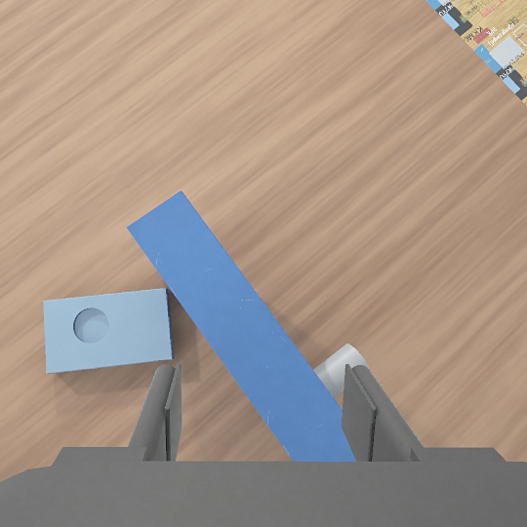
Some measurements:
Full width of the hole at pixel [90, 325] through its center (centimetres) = 2
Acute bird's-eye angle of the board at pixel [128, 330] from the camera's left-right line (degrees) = 7
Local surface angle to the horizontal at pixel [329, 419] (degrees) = 0
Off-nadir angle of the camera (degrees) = 11
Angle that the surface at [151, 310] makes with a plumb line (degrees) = 90
